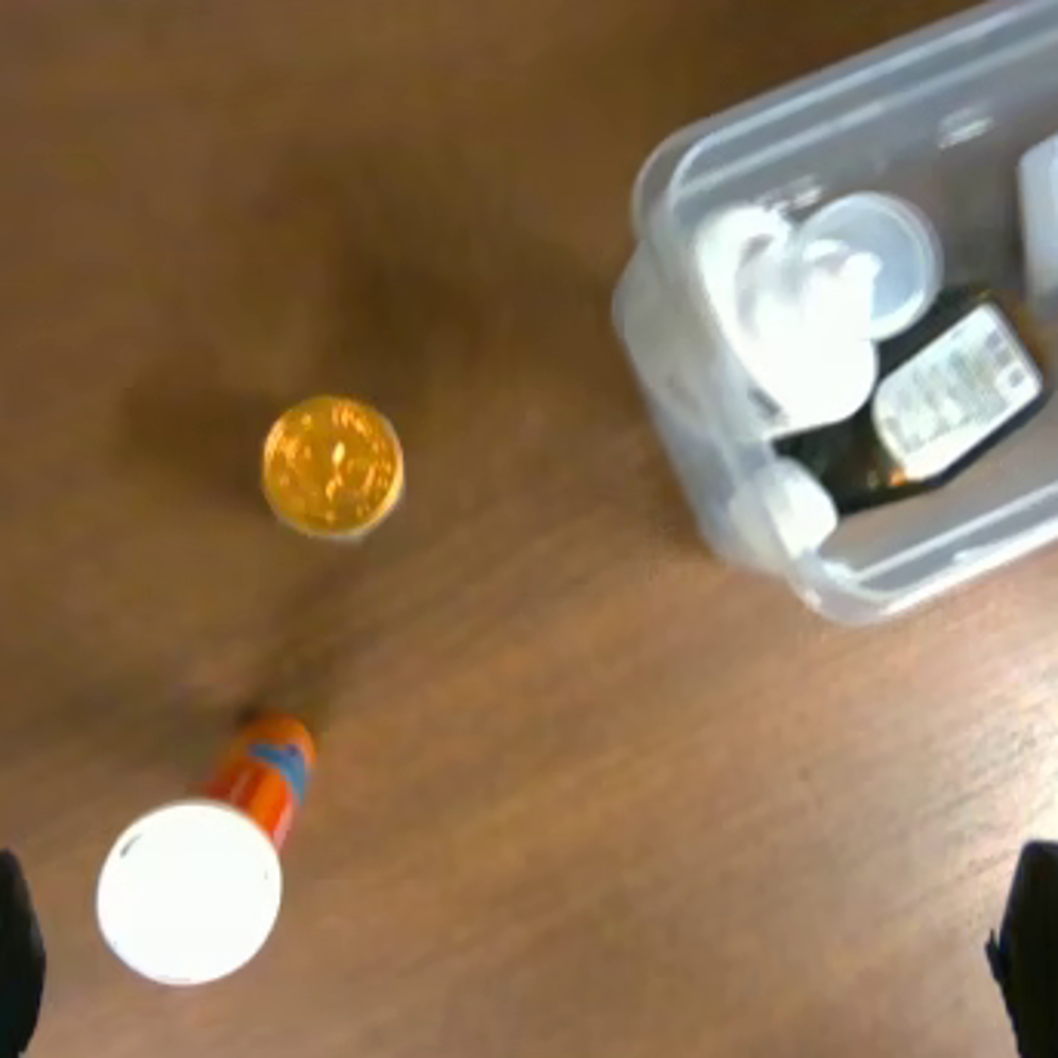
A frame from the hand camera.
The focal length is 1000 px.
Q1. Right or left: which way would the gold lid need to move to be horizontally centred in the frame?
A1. right

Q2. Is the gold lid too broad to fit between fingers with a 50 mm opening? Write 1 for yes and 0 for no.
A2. 0

